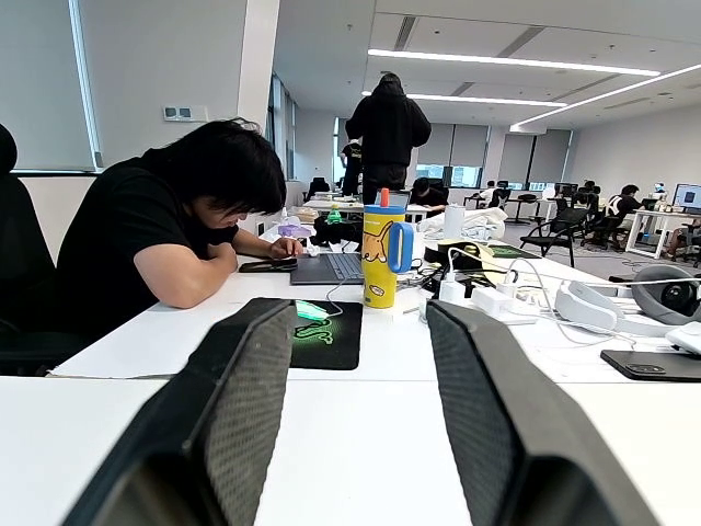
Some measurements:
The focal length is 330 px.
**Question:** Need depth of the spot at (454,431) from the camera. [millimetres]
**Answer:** From where the picture was taken, the spot at (454,431) is about 79 mm away.

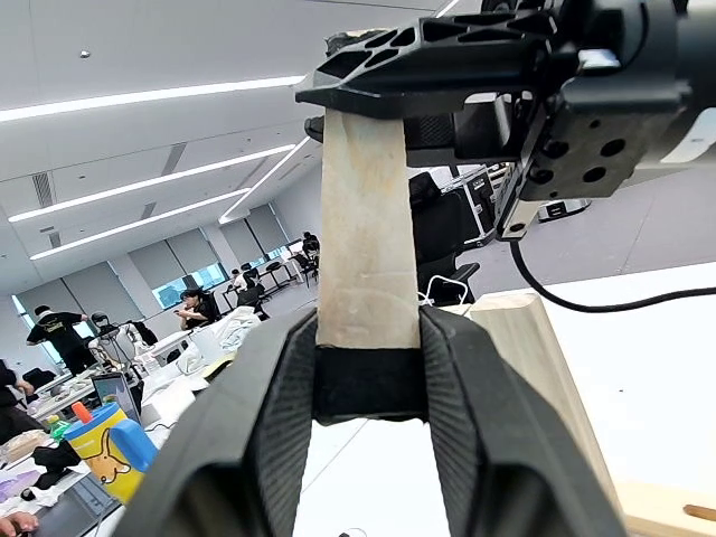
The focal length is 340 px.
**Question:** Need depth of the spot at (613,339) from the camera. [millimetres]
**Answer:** From where the picture was taken, the spot at (613,339) is about 476 mm away.

